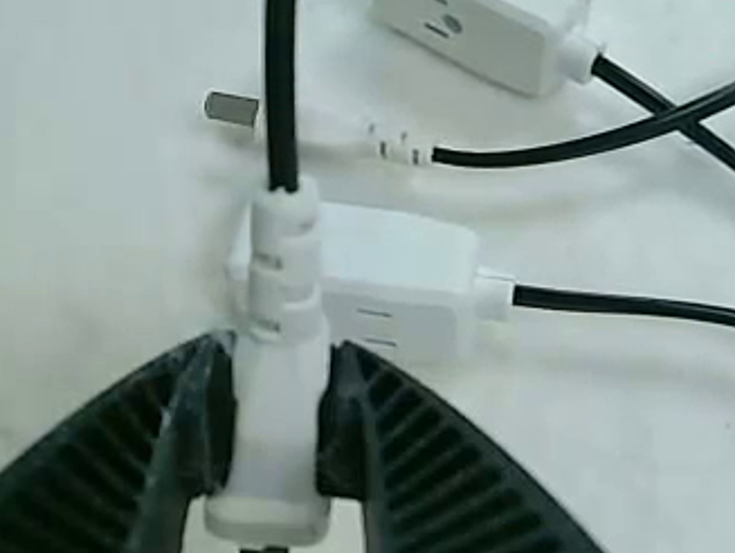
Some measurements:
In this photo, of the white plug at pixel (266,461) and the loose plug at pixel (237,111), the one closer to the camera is the white plug.
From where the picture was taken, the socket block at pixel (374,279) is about 19.3 cm away.
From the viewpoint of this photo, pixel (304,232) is 12.9 cm away.
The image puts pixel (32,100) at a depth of 25.5 cm.
